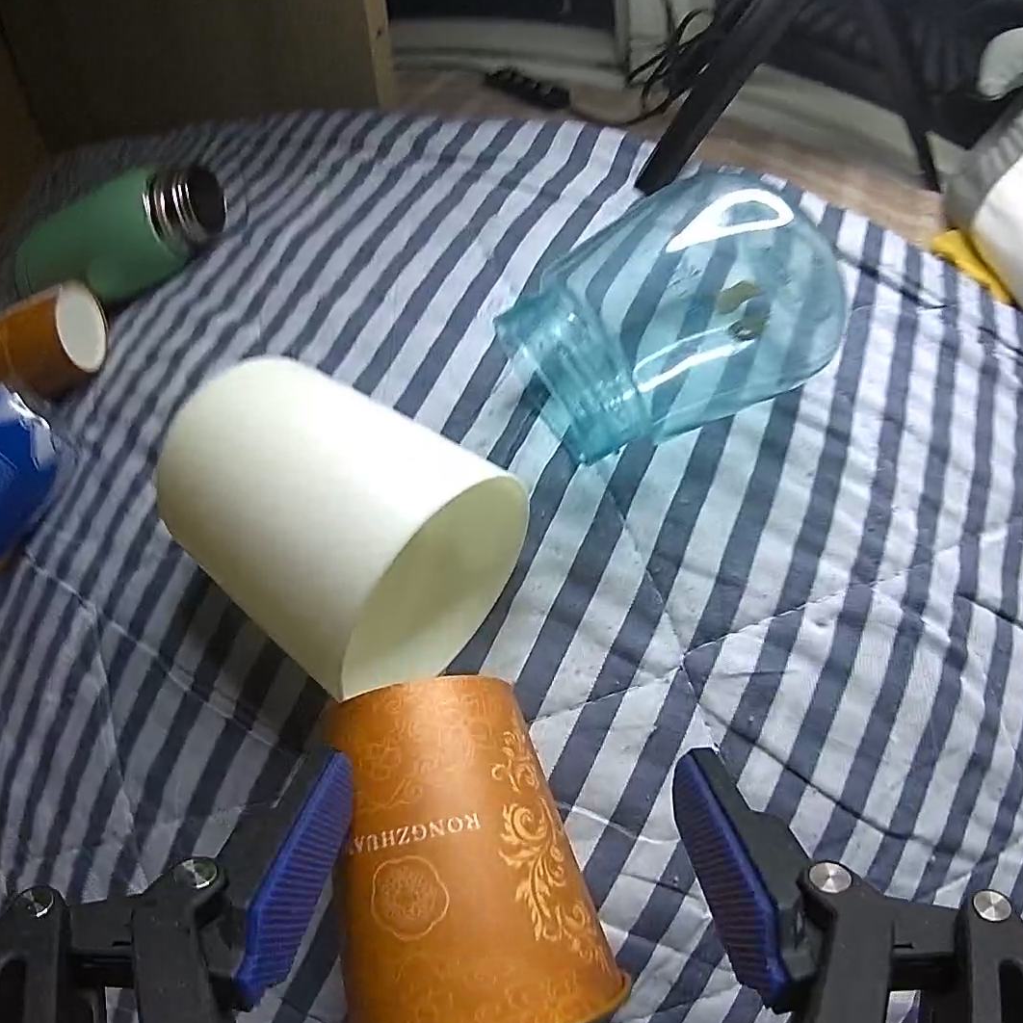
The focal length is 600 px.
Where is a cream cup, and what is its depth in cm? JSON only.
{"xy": [334, 512], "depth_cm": 12.7}
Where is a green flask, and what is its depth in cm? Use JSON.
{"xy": [122, 233], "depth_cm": 21.7}
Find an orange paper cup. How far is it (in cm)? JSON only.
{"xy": [469, 869], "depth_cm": 11.5}
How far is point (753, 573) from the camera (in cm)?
18.2
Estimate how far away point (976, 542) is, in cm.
17.3
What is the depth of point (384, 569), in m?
0.122
